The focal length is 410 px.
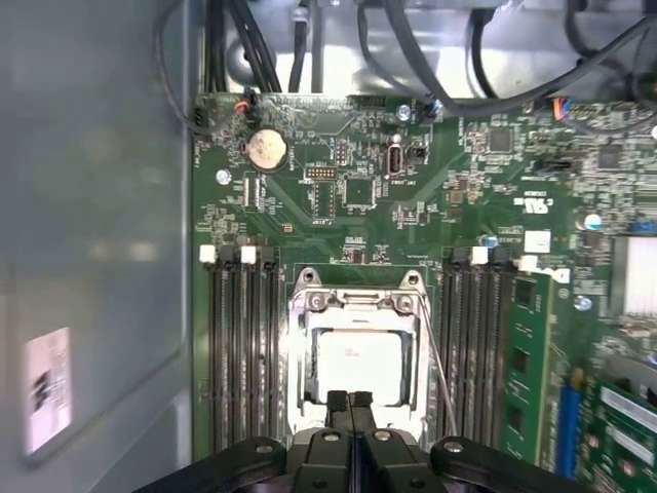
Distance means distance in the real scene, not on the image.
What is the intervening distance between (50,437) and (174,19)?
17.9 cm

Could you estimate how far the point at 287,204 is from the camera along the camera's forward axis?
21.8 centimetres

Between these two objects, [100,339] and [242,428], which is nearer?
[100,339]

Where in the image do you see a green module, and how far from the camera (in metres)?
(527, 359), 0.198 metres

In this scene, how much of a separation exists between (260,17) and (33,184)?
17.5 cm

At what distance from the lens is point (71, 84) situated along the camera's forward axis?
0.12 metres

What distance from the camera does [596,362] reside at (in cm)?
22.1

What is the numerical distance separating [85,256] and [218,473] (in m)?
0.08

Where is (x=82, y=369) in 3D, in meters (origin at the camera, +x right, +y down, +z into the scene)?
(-0.077, 0.037, 0.128)

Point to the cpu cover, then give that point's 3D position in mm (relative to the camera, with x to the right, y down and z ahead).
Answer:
[357,301], at (17, 26, 214)

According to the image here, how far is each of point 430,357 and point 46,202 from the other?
0.616 feet

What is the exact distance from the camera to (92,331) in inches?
5.23

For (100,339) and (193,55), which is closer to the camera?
(100,339)

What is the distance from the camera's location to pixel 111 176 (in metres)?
0.14

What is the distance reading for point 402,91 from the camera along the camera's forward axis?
0.23 meters

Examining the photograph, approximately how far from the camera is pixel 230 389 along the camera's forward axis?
221mm

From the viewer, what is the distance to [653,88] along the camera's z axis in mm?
210

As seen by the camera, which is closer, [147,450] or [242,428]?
[147,450]

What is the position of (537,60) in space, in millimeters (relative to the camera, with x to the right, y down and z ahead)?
(118, -106, 225)
